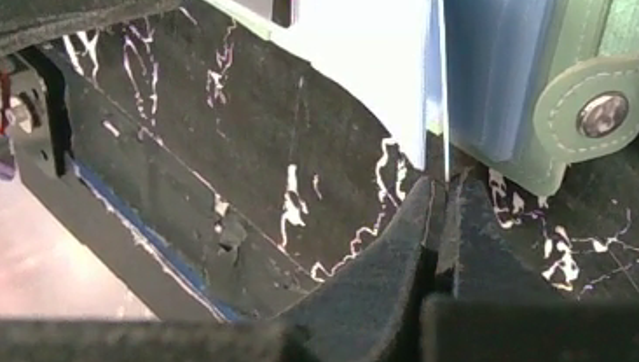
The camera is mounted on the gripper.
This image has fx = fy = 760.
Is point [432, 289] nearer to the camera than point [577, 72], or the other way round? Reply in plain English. From the camera's viewpoint, the closer of point [577, 72] and point [432, 289] is point [432, 289].
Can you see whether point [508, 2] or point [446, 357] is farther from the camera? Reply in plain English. Between point [508, 2] and point [446, 357], the greater distance from the camera belongs to point [508, 2].
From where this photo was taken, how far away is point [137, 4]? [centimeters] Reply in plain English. The distance between the lens and point [137, 4] is 15 cm.
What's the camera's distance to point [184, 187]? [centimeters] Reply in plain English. In this image, the depth of point [184, 187] is roughly 34 cm.
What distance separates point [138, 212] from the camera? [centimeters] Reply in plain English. Point [138, 212] is at a depth of 39 cm.
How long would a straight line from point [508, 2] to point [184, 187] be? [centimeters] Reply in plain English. distance from point [508, 2] to point [184, 187] is roughly 21 cm
